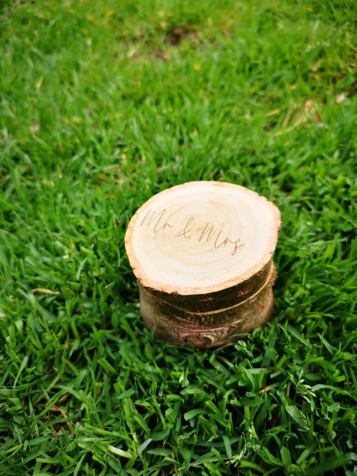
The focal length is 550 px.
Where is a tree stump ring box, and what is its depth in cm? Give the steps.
Position in the image: (203, 261)
Opposite edges: (198, 347), (209, 183)
Apparent span = √((209 − 198)² + (347 − 183)²) = 164 px
Actual span ≈ 9.2 cm
Depth = focal length × actual span ÷ apparent span = 550 × 9.2 ÷ 164 = 30.9 cm
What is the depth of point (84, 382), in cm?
32.2
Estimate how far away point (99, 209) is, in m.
0.390
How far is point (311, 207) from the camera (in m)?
0.382
